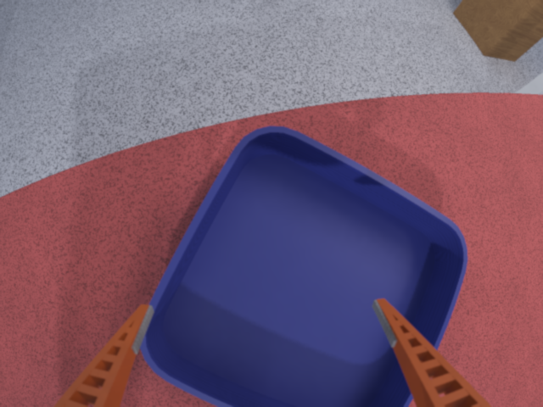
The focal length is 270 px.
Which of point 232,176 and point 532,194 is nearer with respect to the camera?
point 232,176

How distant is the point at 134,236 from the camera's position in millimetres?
185

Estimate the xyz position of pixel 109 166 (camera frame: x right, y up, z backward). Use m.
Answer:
(-0.134, 0.030, -0.195)

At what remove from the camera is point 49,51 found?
103.8 cm

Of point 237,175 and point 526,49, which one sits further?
point 526,49

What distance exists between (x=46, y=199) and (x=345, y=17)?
1.606 m

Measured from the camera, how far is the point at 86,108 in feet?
3.208

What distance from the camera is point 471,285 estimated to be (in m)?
0.201

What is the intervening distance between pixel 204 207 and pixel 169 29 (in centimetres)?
138.8

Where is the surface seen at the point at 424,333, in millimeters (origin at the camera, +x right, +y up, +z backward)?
(116, -99, -166)

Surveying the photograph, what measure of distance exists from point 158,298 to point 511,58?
2.706m

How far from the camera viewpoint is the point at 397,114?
9.12 inches

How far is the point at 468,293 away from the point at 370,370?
0.395ft

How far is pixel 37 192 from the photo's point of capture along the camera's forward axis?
0.183m

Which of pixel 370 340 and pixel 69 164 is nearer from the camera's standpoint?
pixel 370 340

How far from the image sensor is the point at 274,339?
0.176 m

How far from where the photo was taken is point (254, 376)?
168 millimetres

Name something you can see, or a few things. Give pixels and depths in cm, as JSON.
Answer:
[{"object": "tray", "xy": [300, 281], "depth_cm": 18.7}]
